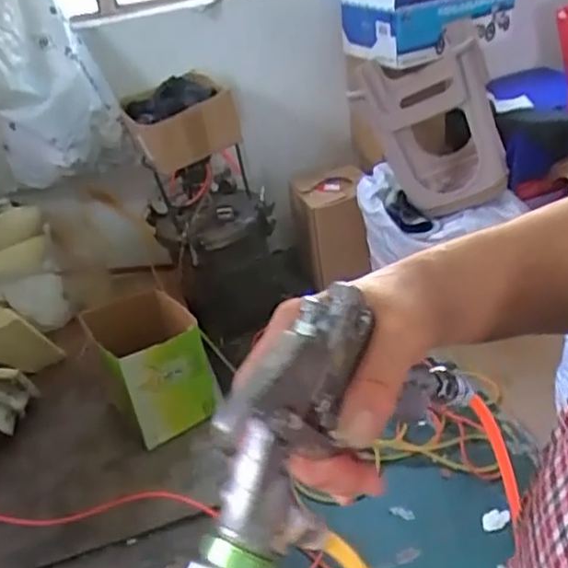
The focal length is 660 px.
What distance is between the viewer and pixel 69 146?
169.9 centimetres

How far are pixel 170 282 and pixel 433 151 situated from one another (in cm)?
90.9

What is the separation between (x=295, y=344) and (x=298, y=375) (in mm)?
12

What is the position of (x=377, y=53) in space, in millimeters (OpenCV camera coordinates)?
(289, -711, 2044)

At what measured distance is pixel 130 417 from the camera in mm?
1576

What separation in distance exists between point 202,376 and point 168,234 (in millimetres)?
603

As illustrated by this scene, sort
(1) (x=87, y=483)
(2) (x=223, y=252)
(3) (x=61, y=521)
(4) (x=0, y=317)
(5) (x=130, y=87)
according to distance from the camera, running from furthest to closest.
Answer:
(5) (x=130, y=87), (2) (x=223, y=252), (4) (x=0, y=317), (1) (x=87, y=483), (3) (x=61, y=521)

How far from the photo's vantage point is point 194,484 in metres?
1.515

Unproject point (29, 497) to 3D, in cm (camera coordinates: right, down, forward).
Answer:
(-62.7, 52.7, 160.0)

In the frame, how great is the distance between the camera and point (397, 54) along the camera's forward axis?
2.053 metres

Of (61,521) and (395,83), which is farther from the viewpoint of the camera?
(395,83)

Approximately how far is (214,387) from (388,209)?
71.1 cm

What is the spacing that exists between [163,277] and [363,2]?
107.4cm

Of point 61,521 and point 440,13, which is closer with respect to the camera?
point 61,521

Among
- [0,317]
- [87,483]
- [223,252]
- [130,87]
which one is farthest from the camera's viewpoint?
[130,87]

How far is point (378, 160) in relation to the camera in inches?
79.45

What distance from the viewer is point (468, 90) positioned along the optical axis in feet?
5.777

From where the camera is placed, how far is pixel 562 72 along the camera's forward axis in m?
2.392

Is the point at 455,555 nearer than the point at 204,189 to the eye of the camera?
Yes

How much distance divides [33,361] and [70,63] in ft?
2.550

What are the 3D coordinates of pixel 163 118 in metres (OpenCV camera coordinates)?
(-0.307, -0.421, 1.660)

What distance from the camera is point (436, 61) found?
204.2cm

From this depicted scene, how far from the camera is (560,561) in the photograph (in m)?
0.257
